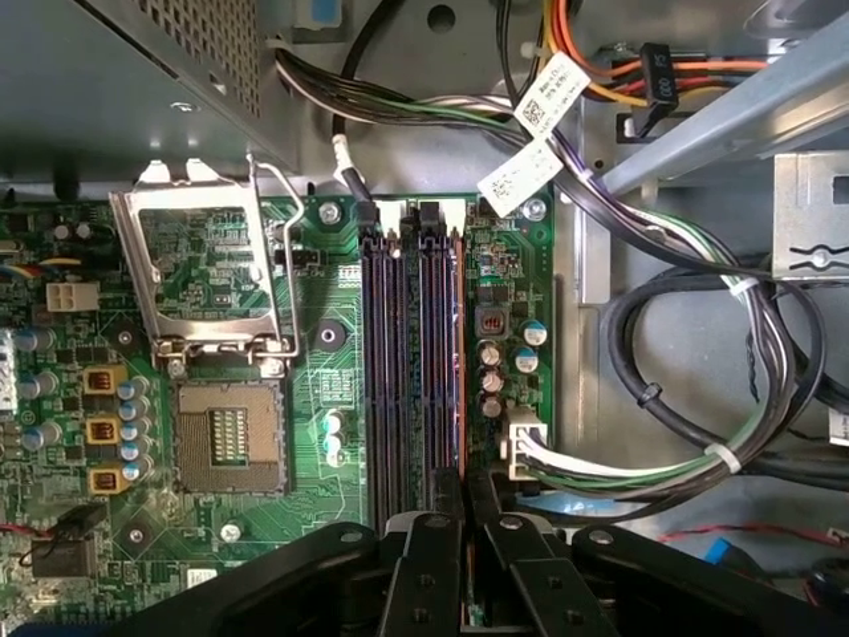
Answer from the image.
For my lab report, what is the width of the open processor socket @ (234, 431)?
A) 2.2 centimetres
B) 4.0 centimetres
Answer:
B
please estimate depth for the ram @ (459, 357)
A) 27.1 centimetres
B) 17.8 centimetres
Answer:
B
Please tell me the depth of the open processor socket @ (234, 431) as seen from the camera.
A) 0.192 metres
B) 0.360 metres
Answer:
A
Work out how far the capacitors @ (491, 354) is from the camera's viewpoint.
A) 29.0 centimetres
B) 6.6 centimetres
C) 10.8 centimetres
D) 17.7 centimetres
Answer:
D
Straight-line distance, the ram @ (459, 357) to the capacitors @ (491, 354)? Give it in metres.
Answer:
0.011 metres
